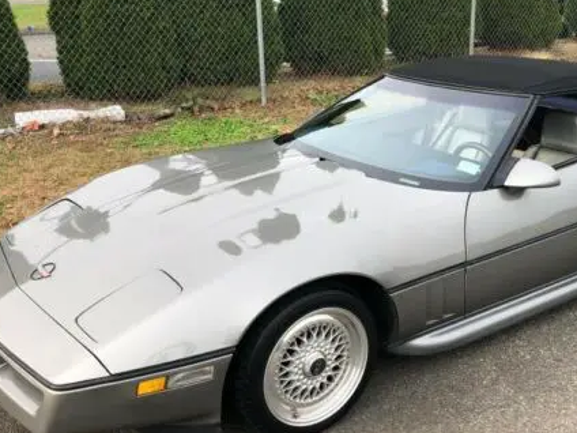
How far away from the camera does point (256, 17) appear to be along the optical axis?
864 cm

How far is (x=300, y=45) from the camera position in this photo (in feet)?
31.7

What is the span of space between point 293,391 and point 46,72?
1094 cm

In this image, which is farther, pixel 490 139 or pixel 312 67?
pixel 312 67

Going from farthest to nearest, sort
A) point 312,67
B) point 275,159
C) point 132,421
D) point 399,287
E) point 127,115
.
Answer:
point 312,67
point 127,115
point 275,159
point 399,287
point 132,421

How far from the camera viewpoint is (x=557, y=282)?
3561 millimetres

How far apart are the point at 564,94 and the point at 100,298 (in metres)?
2.46

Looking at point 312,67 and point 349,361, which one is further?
point 312,67

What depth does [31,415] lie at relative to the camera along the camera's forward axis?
2.46 meters

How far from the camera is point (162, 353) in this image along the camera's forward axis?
2451 millimetres

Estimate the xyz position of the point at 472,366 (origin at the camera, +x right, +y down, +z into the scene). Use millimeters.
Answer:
(868, 708, 3339)

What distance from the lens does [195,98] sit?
27.9 feet

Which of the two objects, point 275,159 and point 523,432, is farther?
point 275,159

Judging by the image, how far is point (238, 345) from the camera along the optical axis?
2.59 metres

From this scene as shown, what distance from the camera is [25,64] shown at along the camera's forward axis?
8.13 m

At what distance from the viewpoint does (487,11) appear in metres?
11.4

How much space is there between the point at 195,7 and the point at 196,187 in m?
5.68

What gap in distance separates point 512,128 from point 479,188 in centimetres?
39

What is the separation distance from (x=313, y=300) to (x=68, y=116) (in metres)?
5.70

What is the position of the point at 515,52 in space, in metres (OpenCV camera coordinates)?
(3.67, -2.65, 11.50)

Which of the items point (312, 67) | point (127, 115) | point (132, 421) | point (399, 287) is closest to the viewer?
point (132, 421)

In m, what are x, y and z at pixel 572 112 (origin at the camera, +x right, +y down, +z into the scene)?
(1.49, -0.55, 3.71)

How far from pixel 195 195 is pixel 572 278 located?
195cm
